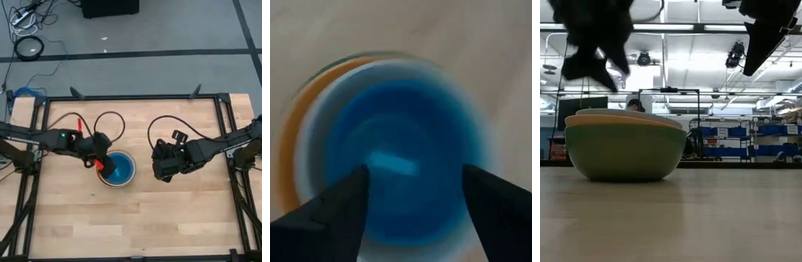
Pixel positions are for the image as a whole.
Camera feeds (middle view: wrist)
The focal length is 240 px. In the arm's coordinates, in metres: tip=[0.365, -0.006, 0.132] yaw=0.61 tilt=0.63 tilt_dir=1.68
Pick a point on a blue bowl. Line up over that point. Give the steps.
Blue bowl: at (403, 157)
Going straight down, the gripper lands at: (363, 177)
Gap right in the picture ≈ 0.025 m
Gap up in the picture ≈ 0.017 m
Picture right, in the arm's axes = (cos(yaw), sin(yaw)) = (cos(0.61), sin(0.61)) = (0.820, 0.573)
Picture up, in the arm's axes = (-sin(yaw), cos(yaw)) = (-0.573, 0.820)
Move = gap right × picture right + gap up × picture up = 0.025 × (0.820, 0.573) + 0.017 × (-0.573, 0.820) = (0.011, 0.028) m
New position = tip + move = (0.365, -0.006) + (0.011, 0.028) = (0.376, 0.022) m
Length of the move = √(0.011² + 0.028²) = 0.030 m
Lined up before moving (within 0.02 m)? 0.030 ≥ 0.02, so no
